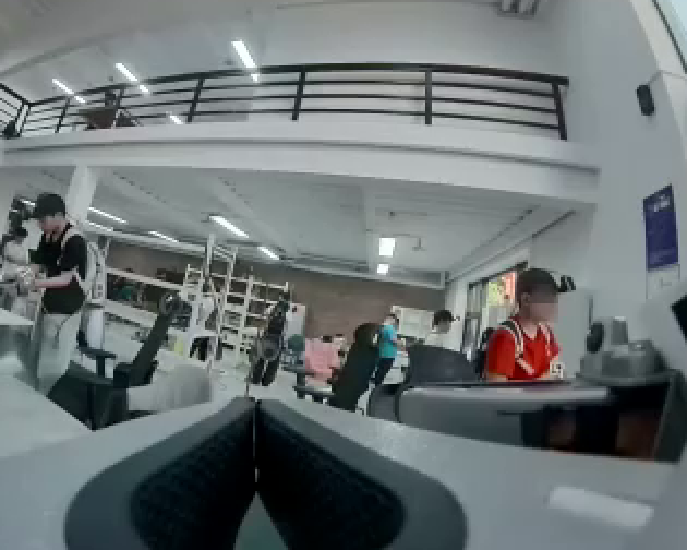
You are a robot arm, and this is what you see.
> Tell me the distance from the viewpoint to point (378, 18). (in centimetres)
346.1
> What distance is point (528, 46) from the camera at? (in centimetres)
320.4
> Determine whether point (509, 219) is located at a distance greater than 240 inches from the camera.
no
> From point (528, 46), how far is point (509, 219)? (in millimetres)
2041
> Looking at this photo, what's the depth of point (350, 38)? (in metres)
3.493
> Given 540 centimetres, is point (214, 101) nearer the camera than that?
yes
